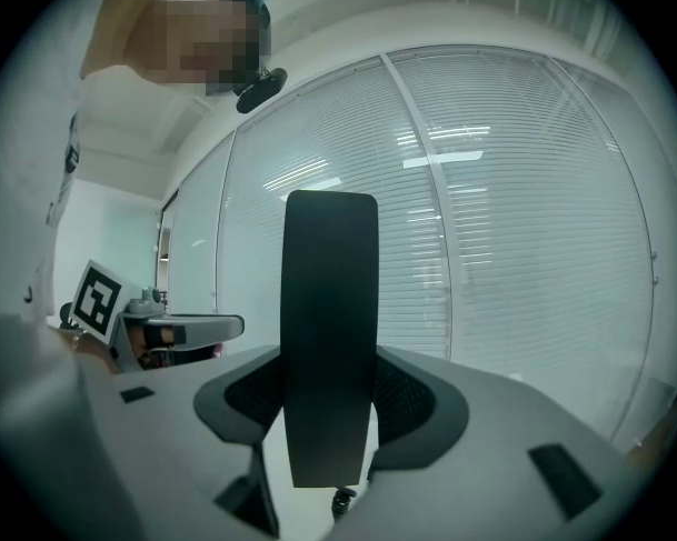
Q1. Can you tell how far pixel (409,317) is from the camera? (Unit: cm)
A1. Approximately 45.1 cm.

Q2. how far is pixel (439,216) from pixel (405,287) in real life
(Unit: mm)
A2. It's about 227 mm.

